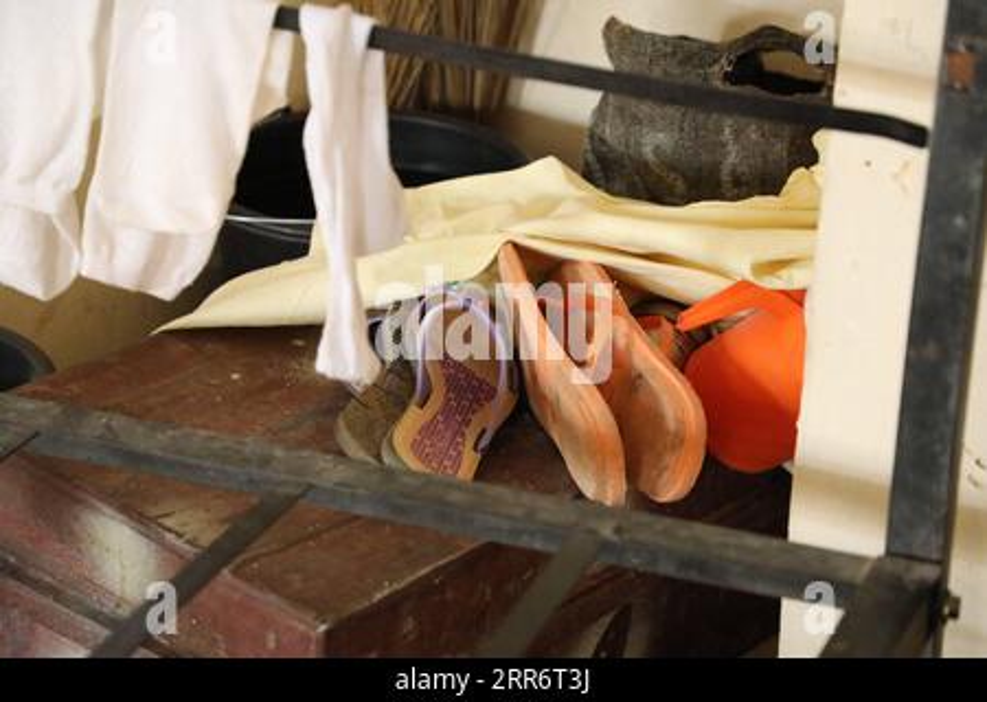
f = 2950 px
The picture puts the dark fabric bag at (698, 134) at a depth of 2.72m.
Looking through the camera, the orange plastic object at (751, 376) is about 2.39m away.
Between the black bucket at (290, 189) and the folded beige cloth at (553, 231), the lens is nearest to the folded beige cloth.
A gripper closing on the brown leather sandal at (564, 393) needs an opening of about 0.08m.
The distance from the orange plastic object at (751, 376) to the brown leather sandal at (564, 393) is 0.16m.
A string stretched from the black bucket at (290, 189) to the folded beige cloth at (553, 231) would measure 0.57m.
